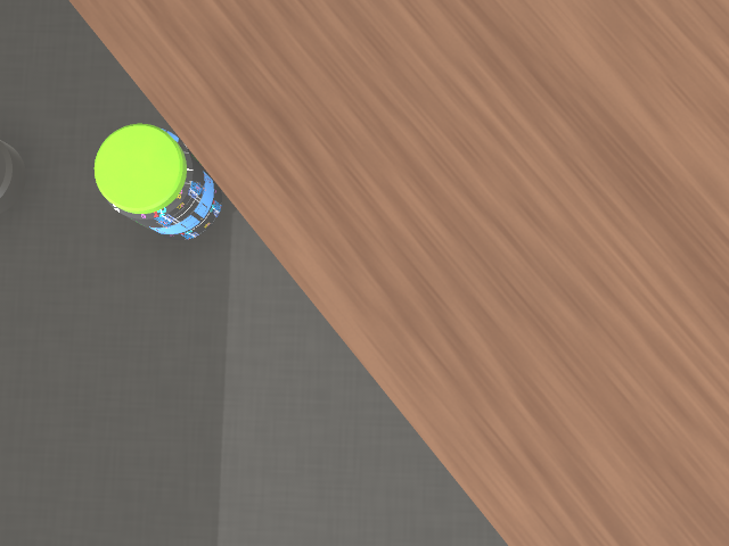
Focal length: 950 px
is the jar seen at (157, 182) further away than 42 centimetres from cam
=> yes
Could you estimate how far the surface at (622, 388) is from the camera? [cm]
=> 25.2 centimetres
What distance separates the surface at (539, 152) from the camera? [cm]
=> 26.1 centimetres
